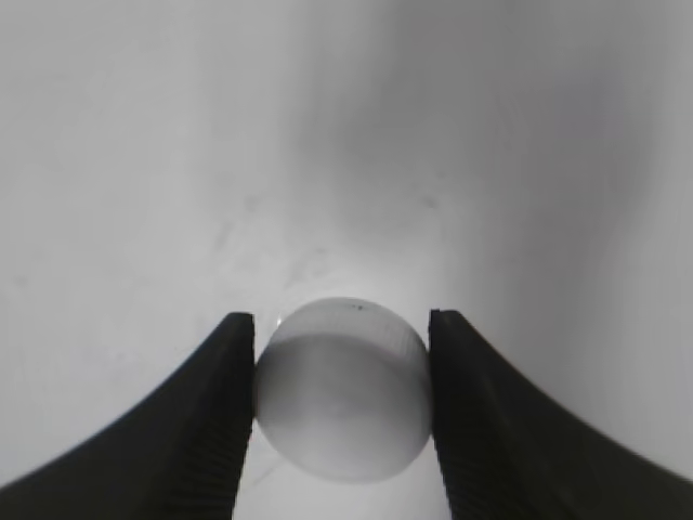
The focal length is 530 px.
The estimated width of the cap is 3.6 cm.
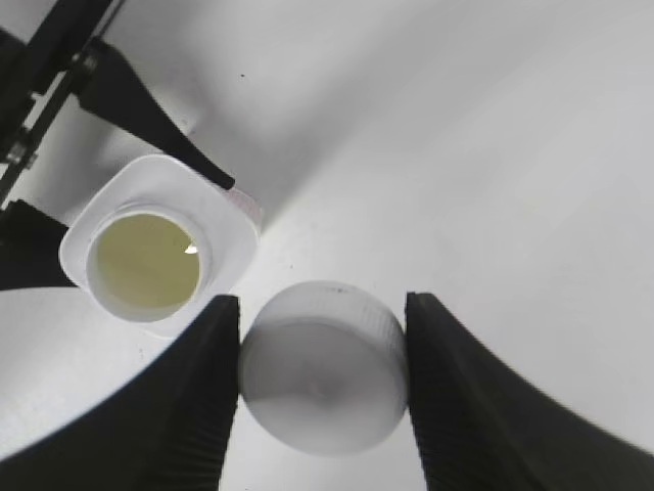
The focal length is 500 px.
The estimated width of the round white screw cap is 3.7 cm.
